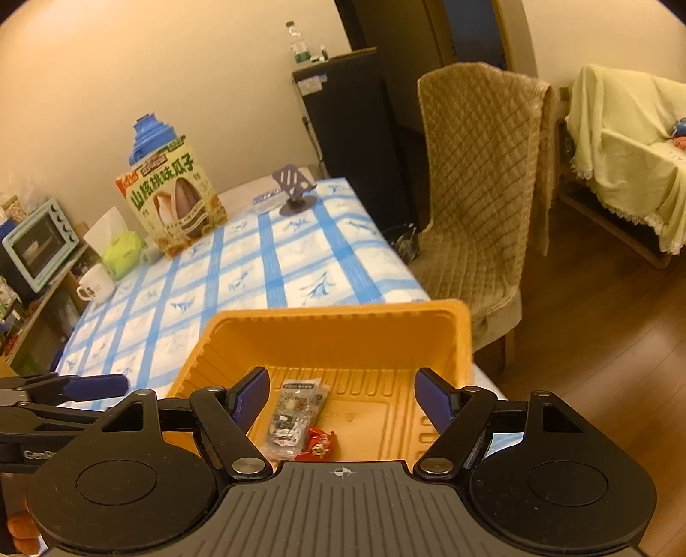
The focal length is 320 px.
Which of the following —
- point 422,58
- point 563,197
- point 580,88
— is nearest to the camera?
point 580,88

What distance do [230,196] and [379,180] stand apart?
0.537 meters

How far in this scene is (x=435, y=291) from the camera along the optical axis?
0.843 m

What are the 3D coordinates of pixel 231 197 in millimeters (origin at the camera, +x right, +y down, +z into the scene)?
(-331, -299, 902)

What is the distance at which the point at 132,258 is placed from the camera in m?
0.773

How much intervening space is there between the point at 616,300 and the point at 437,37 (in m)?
2.293

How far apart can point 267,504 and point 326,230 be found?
21.25 inches

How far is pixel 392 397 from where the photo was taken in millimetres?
287

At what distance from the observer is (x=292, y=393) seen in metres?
0.296

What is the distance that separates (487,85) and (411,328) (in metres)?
0.619

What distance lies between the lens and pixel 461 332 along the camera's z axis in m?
0.239

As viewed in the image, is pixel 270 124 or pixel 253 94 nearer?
pixel 253 94

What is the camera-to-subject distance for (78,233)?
1222 mm

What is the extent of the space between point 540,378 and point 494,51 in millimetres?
2720

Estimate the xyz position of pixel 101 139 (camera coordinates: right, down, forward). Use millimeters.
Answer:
(-1093, -716, 1027)

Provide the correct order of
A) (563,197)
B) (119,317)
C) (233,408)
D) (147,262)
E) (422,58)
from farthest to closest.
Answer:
1. (422,58)
2. (563,197)
3. (147,262)
4. (119,317)
5. (233,408)

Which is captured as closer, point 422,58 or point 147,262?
point 147,262

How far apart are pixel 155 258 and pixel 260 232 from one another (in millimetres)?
329

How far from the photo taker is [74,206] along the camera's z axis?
3.792 feet

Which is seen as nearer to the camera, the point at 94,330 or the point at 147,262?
the point at 94,330

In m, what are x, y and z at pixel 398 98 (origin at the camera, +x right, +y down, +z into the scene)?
(0.608, -2.120, 2.943)

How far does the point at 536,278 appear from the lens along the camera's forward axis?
1.293 meters

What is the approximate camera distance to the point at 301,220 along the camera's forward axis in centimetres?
62.3
